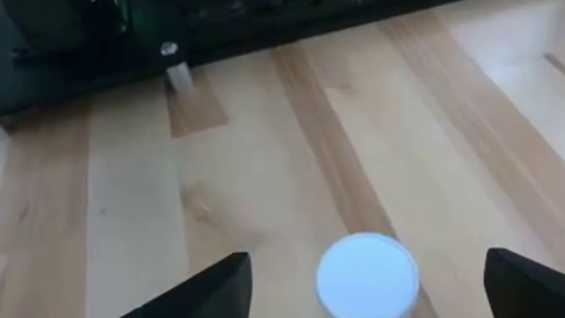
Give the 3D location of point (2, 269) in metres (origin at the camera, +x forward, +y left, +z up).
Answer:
(0.202, 0.123, -0.049)

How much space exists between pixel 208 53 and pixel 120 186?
10.3 cm

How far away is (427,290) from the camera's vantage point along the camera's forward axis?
0.534 feet

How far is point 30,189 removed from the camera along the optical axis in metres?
0.233

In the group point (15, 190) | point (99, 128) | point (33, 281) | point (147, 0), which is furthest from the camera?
point (147, 0)

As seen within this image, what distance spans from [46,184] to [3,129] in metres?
0.055

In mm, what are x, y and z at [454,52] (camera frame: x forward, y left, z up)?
(259, -103, 64)

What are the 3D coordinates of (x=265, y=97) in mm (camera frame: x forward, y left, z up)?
(256, 9, 35)

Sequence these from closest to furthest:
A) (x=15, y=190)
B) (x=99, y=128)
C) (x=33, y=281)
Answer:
(x=33, y=281) → (x=15, y=190) → (x=99, y=128)

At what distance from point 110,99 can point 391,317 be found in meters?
0.228

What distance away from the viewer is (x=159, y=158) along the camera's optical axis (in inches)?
9.25

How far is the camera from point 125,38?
0.266m

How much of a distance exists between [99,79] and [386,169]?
16.0cm

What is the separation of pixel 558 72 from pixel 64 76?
0.894ft

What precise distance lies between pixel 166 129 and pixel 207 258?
8.9 cm

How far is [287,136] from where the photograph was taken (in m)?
0.231

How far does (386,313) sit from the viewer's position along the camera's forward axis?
0.100 meters

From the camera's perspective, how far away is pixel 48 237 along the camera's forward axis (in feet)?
0.691

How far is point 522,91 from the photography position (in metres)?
0.229

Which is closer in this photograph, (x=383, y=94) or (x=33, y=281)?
(x=33, y=281)

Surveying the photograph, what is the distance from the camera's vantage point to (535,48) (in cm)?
25.2

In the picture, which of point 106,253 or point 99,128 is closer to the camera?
point 106,253

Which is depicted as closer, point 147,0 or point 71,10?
point 71,10
